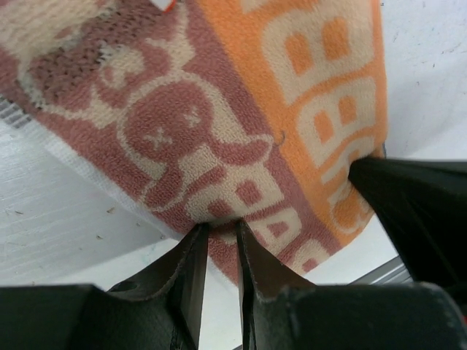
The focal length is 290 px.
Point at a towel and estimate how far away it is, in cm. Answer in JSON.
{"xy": [216, 112], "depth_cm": 11.2}
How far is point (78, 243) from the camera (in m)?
0.128
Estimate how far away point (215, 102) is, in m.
0.110
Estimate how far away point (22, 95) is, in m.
0.087
